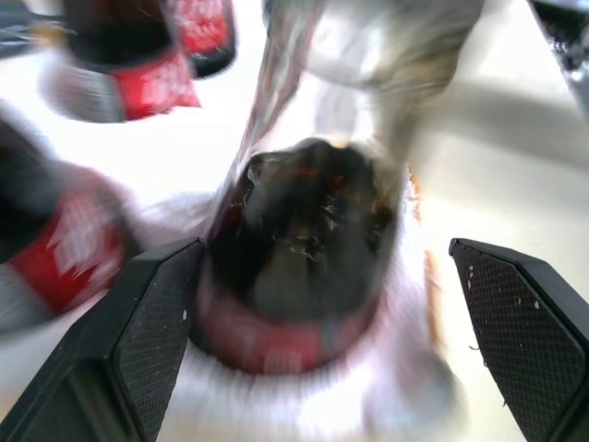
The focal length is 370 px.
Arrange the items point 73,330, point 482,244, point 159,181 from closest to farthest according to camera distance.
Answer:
point 73,330 < point 482,244 < point 159,181

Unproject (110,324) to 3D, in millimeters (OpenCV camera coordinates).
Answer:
(-31, 17, 60)

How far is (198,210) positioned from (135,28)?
0.084 metres

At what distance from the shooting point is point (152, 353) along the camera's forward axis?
0.069 metres

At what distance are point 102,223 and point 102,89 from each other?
0.229 feet

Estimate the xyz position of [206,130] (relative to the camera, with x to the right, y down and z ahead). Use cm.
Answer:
(-3.9, -4.1, 16.3)

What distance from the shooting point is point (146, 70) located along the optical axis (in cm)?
15.5

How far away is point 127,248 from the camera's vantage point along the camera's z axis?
125 millimetres

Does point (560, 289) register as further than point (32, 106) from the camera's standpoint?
No

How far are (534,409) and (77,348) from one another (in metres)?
0.081

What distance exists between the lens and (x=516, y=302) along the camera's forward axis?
2.87 inches

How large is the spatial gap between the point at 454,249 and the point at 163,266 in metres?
0.075

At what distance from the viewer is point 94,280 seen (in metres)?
0.115

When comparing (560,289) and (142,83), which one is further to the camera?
(142,83)

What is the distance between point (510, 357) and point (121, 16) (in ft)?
0.573

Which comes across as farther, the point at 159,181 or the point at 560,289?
the point at 159,181

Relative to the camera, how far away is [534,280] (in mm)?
70

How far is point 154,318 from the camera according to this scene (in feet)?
0.228

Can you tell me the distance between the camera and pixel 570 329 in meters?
0.060

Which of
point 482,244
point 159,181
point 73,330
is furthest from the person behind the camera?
point 159,181

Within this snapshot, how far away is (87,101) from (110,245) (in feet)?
0.253

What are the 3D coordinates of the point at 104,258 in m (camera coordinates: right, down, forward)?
(-0.061, 0.012, 0.117)

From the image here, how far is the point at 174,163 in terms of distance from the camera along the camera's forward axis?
0.150 m
